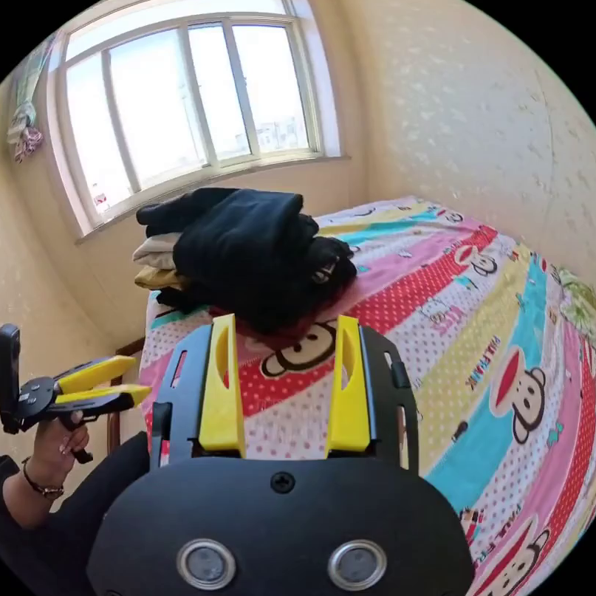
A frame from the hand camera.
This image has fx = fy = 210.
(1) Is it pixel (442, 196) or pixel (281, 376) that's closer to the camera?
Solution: Pixel (281, 376)
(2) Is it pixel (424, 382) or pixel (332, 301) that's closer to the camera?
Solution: Pixel (424, 382)
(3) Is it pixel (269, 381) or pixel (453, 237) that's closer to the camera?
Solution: Pixel (269, 381)
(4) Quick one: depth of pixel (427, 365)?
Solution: 33 centimetres
